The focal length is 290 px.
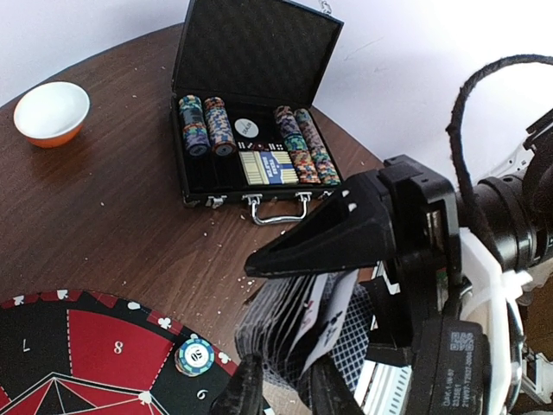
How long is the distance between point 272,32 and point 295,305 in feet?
1.615

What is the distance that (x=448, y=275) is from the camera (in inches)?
4.38

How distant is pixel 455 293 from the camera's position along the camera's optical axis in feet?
0.367

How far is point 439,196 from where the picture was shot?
100mm

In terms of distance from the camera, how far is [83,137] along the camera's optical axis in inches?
14.25

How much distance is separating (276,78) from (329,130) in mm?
202

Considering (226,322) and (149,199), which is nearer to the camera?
(226,322)

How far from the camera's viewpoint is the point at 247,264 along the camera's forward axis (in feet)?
0.488

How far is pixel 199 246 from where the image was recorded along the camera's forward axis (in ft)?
1.248

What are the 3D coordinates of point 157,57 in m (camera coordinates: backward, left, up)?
(-0.516, 0.271, 0.337)

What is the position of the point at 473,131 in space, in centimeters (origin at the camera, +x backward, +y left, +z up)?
(-59.3, -46.5, 20.7)

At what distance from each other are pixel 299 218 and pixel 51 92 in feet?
1.478

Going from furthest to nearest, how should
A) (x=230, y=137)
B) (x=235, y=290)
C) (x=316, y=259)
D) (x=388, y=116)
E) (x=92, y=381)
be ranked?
(x=388, y=116), (x=230, y=137), (x=235, y=290), (x=92, y=381), (x=316, y=259)

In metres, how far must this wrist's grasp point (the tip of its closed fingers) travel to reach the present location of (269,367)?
0.020

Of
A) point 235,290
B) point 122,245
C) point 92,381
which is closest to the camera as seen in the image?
point 92,381

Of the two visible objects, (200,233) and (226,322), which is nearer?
(226,322)

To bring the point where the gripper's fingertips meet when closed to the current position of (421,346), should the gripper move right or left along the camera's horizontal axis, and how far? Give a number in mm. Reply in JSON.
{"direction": "right", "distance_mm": 41}

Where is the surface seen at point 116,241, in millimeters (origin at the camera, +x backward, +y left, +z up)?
(-326, 214, -33)

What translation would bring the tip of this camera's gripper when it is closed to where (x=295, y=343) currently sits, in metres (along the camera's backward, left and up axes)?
(-0.016, -0.003, 0.001)

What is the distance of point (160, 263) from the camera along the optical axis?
13.51 inches

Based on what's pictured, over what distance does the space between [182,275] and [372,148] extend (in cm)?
59.1

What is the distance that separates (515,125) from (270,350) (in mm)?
752

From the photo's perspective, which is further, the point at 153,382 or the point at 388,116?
the point at 388,116

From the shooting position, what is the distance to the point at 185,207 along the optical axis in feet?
1.301

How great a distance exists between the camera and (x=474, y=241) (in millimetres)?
99

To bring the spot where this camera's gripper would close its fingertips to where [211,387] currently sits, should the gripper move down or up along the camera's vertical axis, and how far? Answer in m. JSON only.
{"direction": "down", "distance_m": 0.150}

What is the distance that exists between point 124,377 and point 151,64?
556 mm
